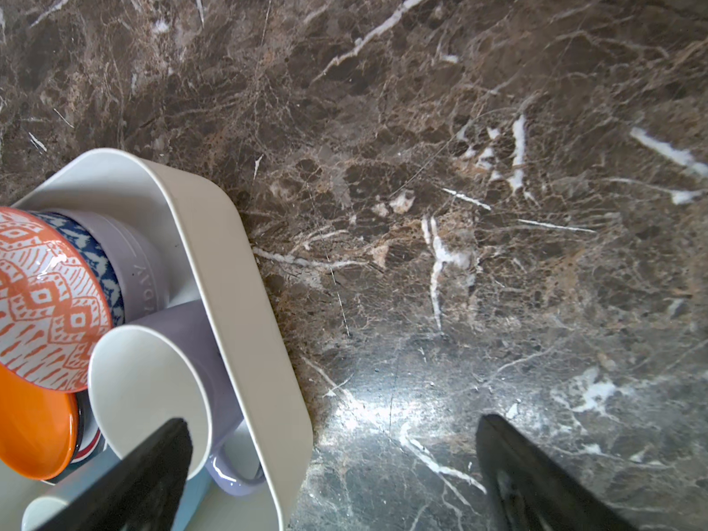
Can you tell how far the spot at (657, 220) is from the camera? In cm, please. 17.2 cm
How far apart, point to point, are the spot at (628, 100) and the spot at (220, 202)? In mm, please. 240 mm
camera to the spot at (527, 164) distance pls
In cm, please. 18.1 cm
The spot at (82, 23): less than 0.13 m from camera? No
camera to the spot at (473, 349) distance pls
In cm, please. 20.3 cm
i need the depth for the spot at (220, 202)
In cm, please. 19.5 cm
